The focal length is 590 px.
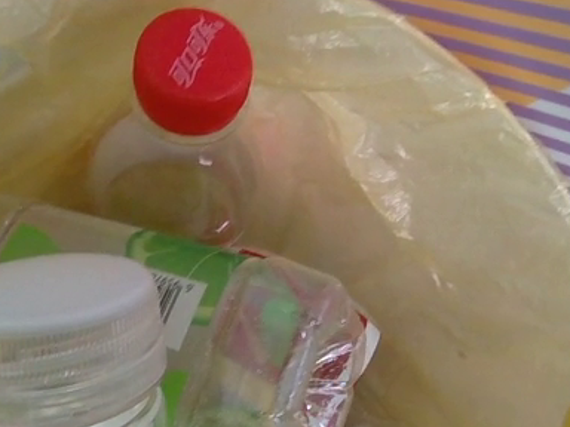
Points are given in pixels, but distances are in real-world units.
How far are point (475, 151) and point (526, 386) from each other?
3.66 inches

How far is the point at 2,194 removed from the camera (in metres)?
0.173

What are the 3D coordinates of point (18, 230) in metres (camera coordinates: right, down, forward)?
(-0.076, 0.005, 0.162)

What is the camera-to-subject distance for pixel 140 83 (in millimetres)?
141

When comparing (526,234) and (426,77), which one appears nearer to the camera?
(426,77)

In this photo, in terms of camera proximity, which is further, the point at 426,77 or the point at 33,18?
the point at 426,77

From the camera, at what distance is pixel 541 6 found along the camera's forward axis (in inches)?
6.76

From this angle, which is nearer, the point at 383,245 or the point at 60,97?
the point at 60,97

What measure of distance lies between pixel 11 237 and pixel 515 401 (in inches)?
7.50

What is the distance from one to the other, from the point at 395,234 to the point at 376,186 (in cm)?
2.4

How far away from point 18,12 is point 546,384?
0.686ft

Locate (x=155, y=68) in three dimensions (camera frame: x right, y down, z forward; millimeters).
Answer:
(-31, -35, 138)

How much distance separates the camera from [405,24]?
0.175 metres

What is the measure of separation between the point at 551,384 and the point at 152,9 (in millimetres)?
186

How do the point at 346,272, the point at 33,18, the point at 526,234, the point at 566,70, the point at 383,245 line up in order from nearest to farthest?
the point at 33,18, the point at 566,70, the point at 526,234, the point at 383,245, the point at 346,272

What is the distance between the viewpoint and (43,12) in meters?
0.132

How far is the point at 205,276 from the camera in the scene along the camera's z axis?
0.151 meters

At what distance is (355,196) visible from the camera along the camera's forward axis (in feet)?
0.781

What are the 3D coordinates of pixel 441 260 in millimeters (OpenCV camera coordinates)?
(62, 19, 235)

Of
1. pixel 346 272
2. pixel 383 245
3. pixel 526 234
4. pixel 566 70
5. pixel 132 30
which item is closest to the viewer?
pixel 132 30

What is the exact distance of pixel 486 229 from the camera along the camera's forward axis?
0.215 metres

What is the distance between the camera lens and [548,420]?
0.215 metres

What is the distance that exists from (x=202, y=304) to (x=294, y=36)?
84 mm
